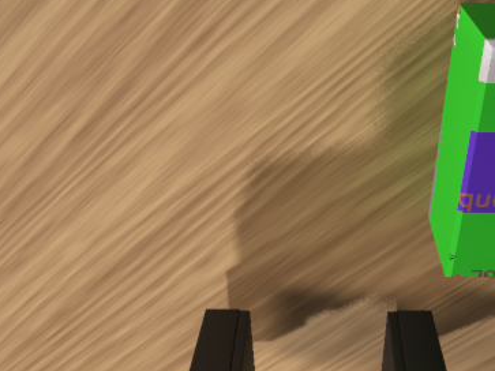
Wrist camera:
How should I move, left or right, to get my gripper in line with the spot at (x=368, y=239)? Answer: right
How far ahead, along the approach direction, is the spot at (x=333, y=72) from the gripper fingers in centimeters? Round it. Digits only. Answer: 1
